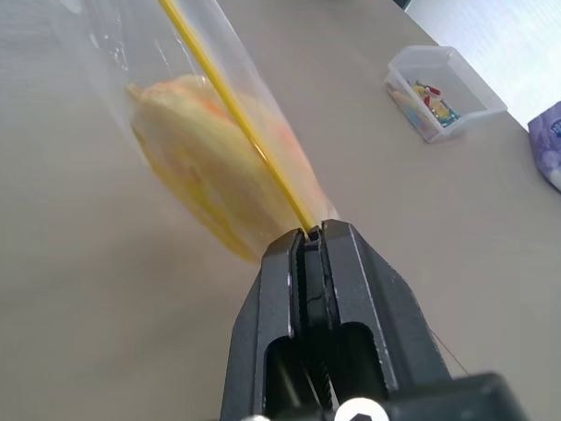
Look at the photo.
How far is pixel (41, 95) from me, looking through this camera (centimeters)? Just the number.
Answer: 19.1
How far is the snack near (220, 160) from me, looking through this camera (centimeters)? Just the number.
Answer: 10.4
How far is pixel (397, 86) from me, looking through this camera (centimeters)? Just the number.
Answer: 37.8
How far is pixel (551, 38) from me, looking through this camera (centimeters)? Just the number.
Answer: 62.8
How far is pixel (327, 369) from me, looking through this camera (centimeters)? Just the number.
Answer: 6.7
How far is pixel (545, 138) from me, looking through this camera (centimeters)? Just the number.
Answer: 45.6
